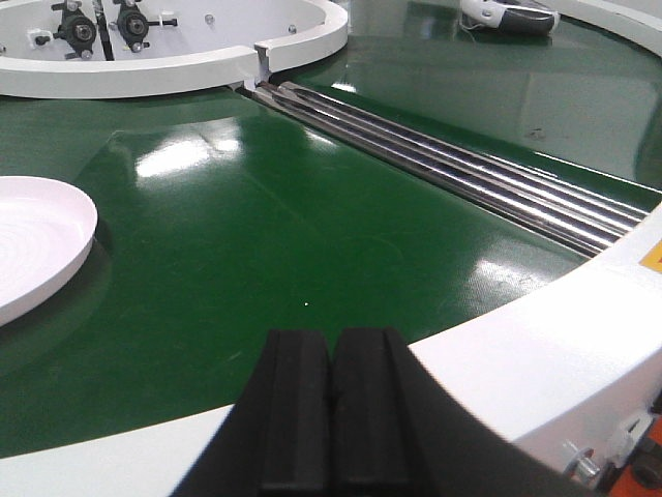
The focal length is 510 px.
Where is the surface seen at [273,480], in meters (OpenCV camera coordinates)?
(-0.007, 0.034, 0.070)

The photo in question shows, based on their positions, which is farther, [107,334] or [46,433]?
[107,334]

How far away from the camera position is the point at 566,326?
26.2 centimetres

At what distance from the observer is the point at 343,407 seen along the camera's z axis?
0.087m

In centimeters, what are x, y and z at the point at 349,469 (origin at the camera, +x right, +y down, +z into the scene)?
(0.3, 3.4, 7.4)

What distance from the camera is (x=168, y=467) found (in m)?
0.199

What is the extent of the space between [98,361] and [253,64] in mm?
482

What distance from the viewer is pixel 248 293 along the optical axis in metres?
0.337

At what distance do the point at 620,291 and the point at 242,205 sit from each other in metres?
0.278

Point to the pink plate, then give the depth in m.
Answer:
[36,243], 0.364 m

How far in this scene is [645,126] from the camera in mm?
583

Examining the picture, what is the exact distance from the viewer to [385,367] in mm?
97

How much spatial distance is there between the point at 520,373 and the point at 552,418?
0.025 metres

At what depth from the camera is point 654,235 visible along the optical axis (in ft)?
1.081

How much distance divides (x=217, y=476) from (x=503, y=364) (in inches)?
7.79

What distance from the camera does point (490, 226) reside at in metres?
0.407

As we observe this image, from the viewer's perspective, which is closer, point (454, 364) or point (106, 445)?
point (106, 445)

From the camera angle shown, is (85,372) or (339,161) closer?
(85,372)
